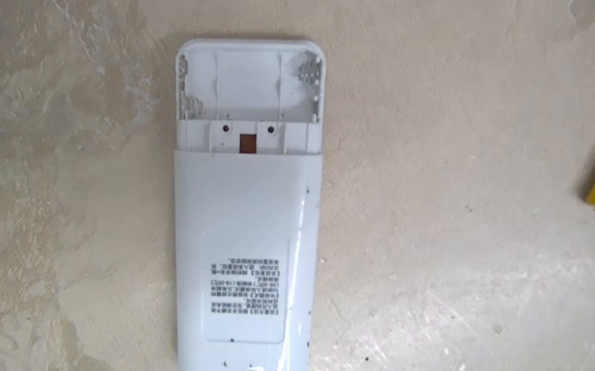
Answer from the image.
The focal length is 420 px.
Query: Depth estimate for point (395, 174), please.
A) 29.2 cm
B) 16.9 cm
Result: B
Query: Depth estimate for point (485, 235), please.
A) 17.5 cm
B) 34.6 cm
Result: A
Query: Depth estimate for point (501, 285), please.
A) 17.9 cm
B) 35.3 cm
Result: A
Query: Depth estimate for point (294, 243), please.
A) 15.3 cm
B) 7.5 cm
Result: A
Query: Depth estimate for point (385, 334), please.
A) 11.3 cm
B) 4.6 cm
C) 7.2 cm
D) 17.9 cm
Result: D
